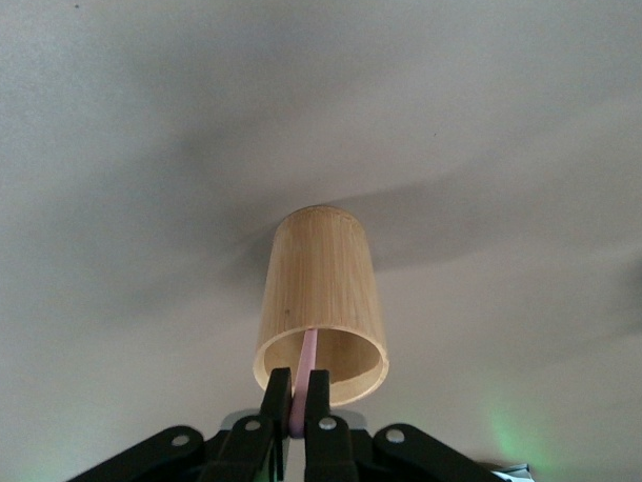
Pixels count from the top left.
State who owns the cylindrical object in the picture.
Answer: I can't tell who owns it from the photo.
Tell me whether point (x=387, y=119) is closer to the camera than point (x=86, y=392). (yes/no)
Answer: Yes
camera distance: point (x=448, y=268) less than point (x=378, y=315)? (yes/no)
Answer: No
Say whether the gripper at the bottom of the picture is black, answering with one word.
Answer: Yes
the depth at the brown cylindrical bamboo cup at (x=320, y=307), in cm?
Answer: 24.5
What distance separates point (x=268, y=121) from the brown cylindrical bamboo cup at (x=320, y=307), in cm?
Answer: 13.6
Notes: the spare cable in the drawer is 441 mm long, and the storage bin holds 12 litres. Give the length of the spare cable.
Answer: The spare cable is 441 mm long.
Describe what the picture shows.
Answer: A black gripper holds a slim pink object that reaches up to the open end of a light brown, wood-grained cylinder, against a plain grey surface with soft shadows.
